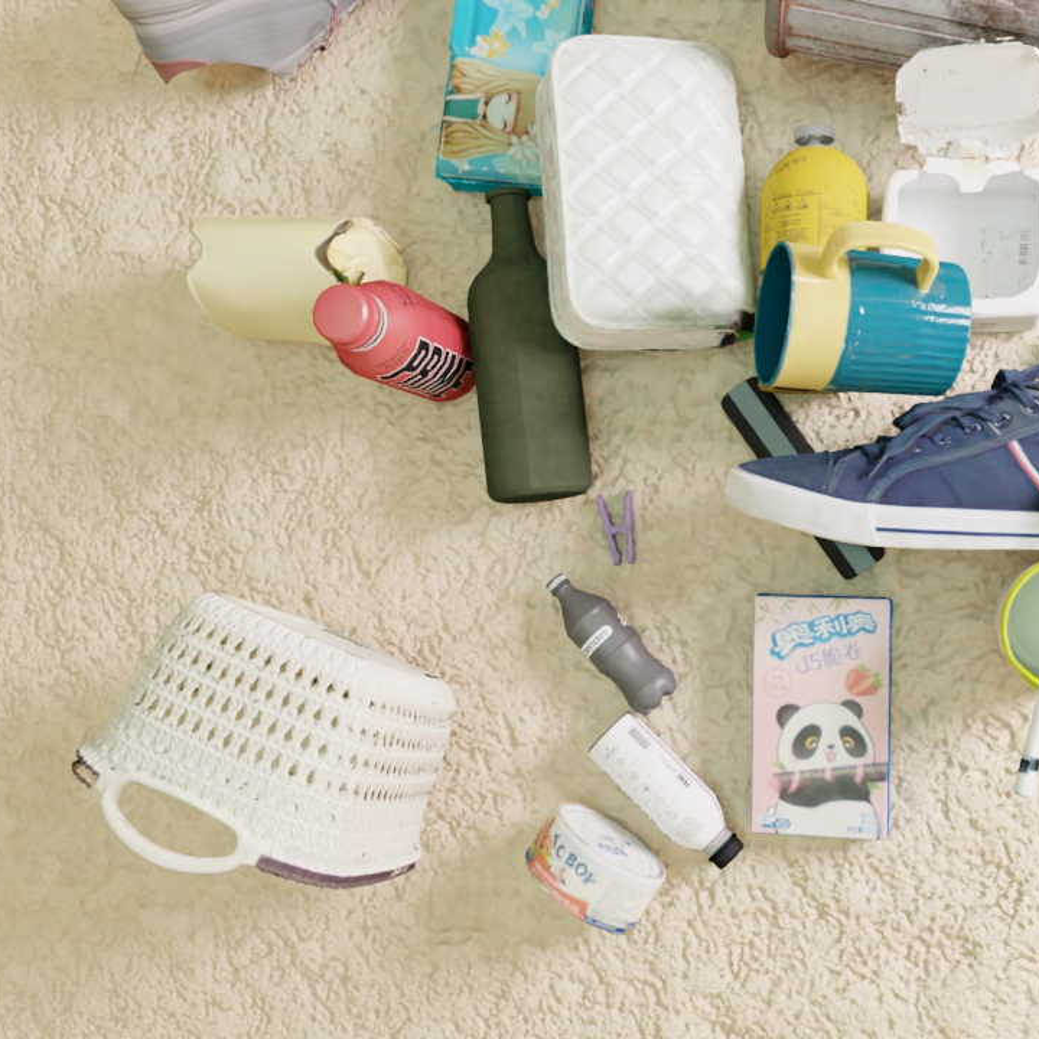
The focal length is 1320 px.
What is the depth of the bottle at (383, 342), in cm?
84.4
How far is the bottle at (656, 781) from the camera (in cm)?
86.5
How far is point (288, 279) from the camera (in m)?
0.857
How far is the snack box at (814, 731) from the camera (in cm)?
84.9
